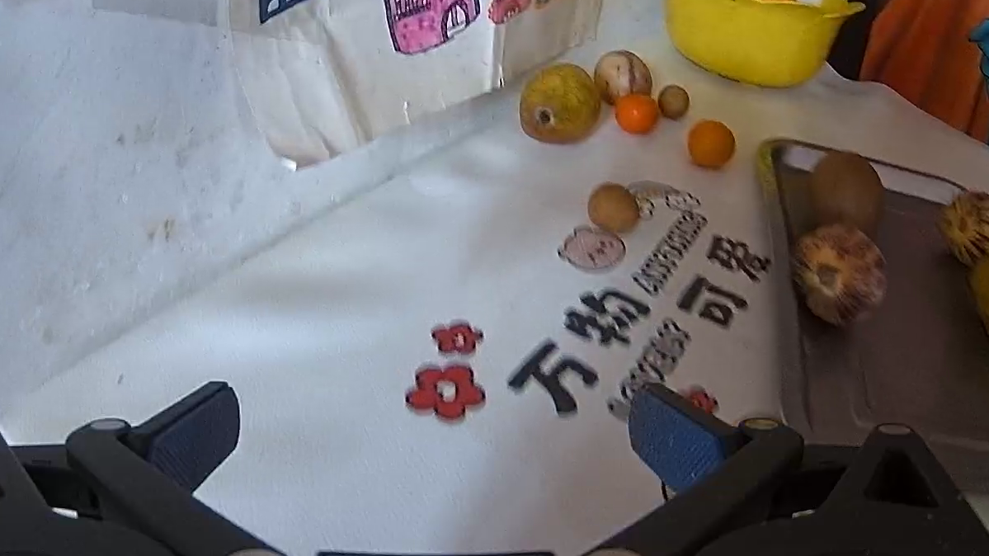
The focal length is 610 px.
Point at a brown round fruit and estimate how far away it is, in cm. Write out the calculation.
Location: (614, 209)
Edge pixels: (588, 199), (639, 216)
Apparent size = sqrt((639 - 588)**2 + (216 - 199)**2) = 54 px
Actual size ~ 3.1 cm
Depth = focal length * actual size / apparent size = 610 * 3.1 / 54 = 35.0 cm
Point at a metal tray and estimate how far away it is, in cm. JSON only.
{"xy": [944, 351], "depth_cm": 24.6}
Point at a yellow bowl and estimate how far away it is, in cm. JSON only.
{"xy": [741, 38], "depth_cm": 47.7}
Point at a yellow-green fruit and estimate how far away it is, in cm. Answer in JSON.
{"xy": [558, 101], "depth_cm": 38.6}
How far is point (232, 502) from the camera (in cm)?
20.2
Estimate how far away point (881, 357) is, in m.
0.249
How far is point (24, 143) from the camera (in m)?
0.203
